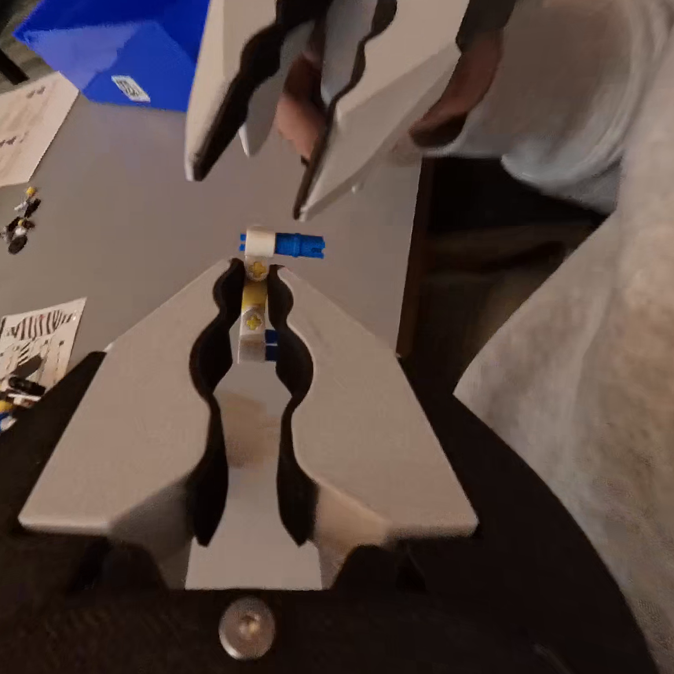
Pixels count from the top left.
So is the spot at pixel [432, 260] further from the camera than 0.59 meters, would you say?
1. Yes
2. No
-> 2
Of the spot at pixel [454, 200] and the spot at pixel [247, 317], is the latter farther from the camera?
1. Yes
2. No
-> 2
Is the spot at pixel [54, 106] or is the spot at pixel [200, 451] the farther one from the camera?
1. the spot at pixel [200, 451]
2. the spot at pixel [54, 106]
-> 2
In the actual world, the spot at pixel [247, 317] is how far from the spot at pixel [548, 172]?
1. 0.105 meters
2. 0.025 meters
3. 0.051 meters
4. 0.216 meters
-> 4
Range to the spot at pixel [548, 172]?
1. 0.582 meters
2. 1.226 meters
3. 0.131 meters
4. 0.276 meters
-> 4
The spot at pixel [432, 260] is how far from the spot at pixel [54, 106]?
1. 1.453 meters
2. 0.341 meters
3. 0.553 meters
4. 0.896 meters
-> 3
